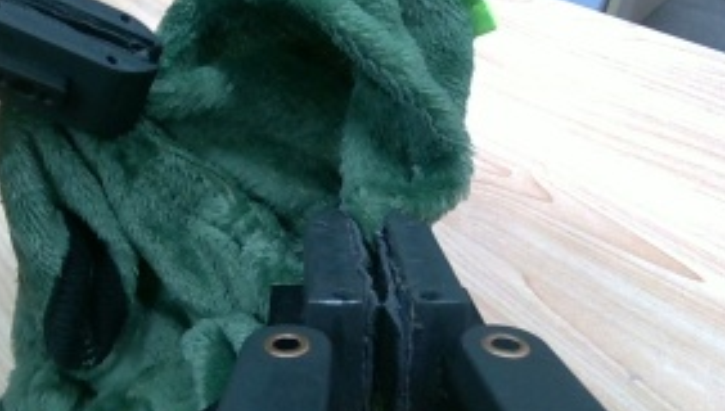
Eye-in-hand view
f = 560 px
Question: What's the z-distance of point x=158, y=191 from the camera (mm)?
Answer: 139 mm.

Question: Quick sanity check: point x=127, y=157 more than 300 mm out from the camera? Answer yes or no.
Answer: No.

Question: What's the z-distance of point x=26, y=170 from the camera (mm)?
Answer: 140 mm.

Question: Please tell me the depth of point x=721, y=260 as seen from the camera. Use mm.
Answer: 261 mm.

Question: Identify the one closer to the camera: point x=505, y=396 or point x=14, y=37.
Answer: Point x=505, y=396.

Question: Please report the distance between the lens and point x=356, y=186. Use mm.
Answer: 111 mm.

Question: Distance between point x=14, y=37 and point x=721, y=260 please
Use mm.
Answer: 282 mm.

